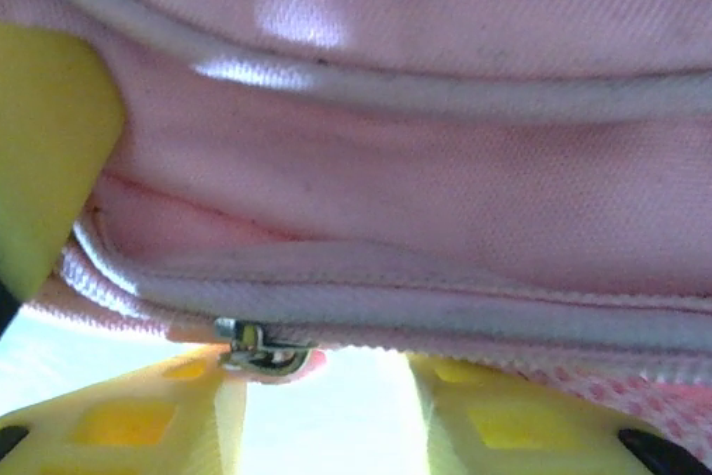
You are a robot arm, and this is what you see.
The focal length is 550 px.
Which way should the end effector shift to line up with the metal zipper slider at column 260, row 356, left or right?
left
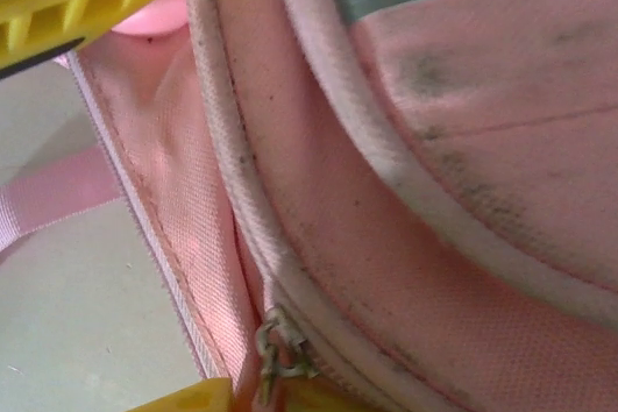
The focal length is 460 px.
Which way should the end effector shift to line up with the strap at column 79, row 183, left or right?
left
